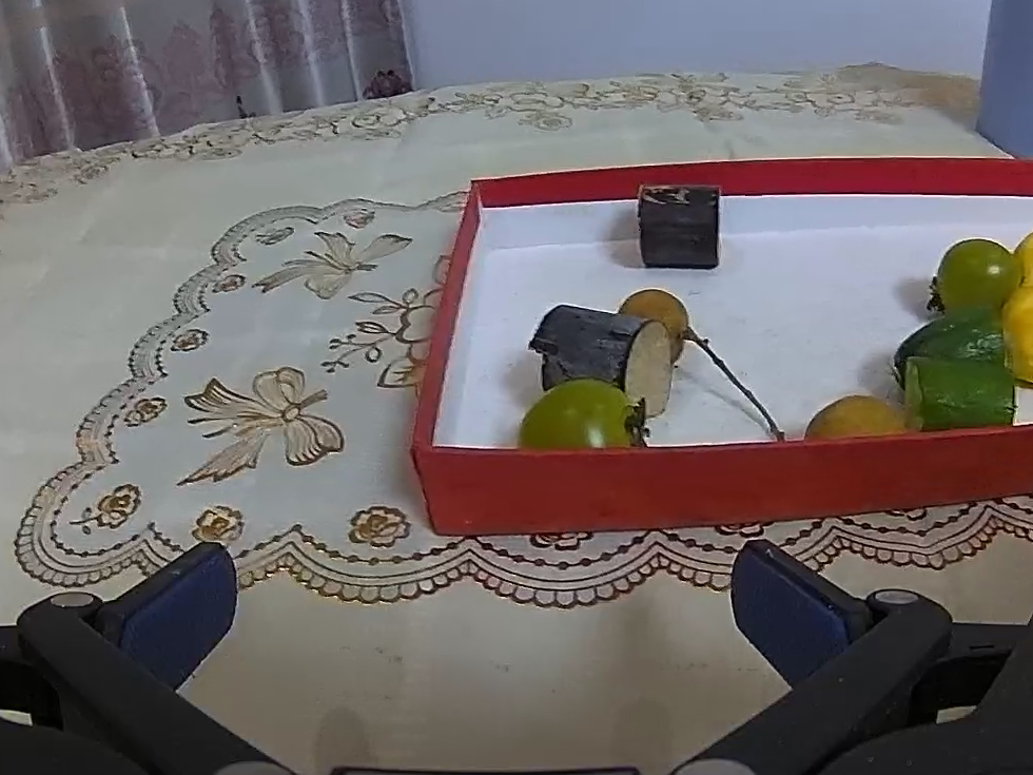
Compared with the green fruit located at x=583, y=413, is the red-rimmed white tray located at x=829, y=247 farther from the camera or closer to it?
Farther.
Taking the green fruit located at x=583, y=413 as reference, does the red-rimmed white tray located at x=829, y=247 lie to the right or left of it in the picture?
Right.
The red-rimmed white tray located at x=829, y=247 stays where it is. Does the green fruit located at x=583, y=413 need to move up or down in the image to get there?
Up.
